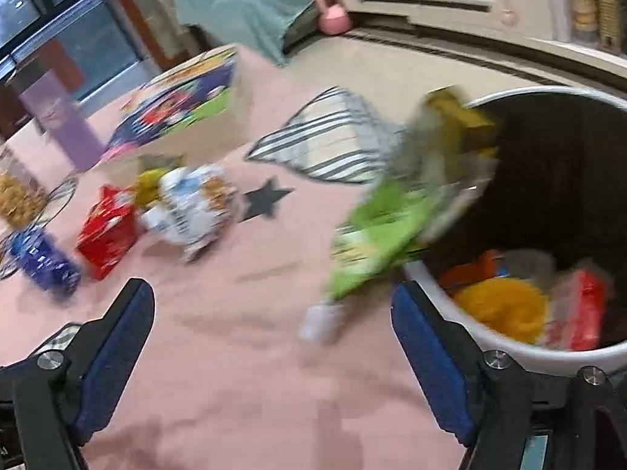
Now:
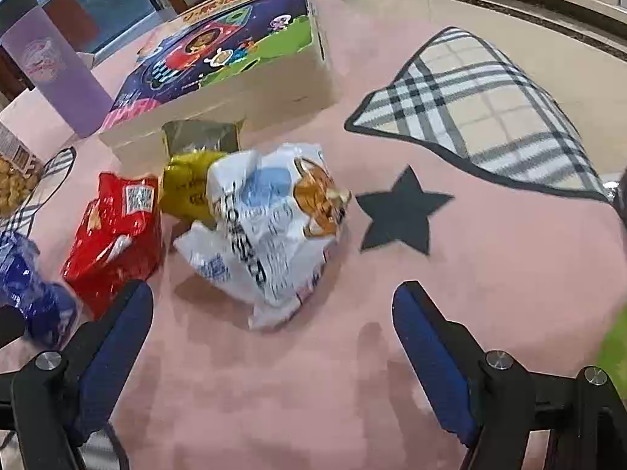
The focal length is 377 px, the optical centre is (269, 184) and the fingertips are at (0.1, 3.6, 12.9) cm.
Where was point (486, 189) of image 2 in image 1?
[312, 185]
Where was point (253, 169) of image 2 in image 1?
[183, 177]
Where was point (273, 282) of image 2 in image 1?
[189, 231]
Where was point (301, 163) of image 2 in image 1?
[210, 174]
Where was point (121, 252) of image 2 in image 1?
[114, 226]
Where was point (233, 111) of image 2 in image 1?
[179, 150]
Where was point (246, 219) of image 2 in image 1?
[176, 201]
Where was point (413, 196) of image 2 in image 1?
[273, 190]
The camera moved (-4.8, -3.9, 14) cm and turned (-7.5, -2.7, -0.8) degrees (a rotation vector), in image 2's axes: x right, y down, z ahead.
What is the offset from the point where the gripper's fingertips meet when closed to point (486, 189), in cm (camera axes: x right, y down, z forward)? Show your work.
Match in image 1: (312, 185)
Lens distortion: too large to triangulate
Depth by eye ≈ 14.4 cm
Right of the camera ≈ 9.4 cm
Down from the camera ≈ 0.2 cm
From the fingertips = (right, down, depth) − fingertips = (9.4, 0.2, 14.4) − (0.1, 3.6, 12.9) = (9.3, -3.4, 1.5) cm
Would the fingertips close on that exact spot? no
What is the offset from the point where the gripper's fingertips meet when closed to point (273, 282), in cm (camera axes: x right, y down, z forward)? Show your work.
Match in image 1: (189, 231)
Lens distortion: small
Corrected for the turn = (189, 231) rotated by (7.5, 2.7, 0.8) degrees = (208, 180)
Disparity in y = 180 − 282 = -102 px
Pixels from centre = 180 − 184 = -4 px
Depth = (focal length × move down − pixels from centre × move ahead) / disparity = (377 × (-3.9) − (-4) × 14) / (-102) = (-1470.3 − (-56)) / (-102) = -1414.3 / (-102) = 13.9 cm
Right of the camera = (x − centre x) × depth / focal length = (273 − 269) × 13.9 / 377 = 0.1 cm
Down from the camera = (y − centre y) × depth / focal length = (282 − 184) × 13.9 / 377 = 3.6 cm
From the fingertips = (right, down, depth) − fingertips = (0.1, 3.6, 13.9) − (0.1, 3.6, 12.9) = (0.0, 0.0, 1.0) cm
Would the fingertips close on that exact spot? maybe
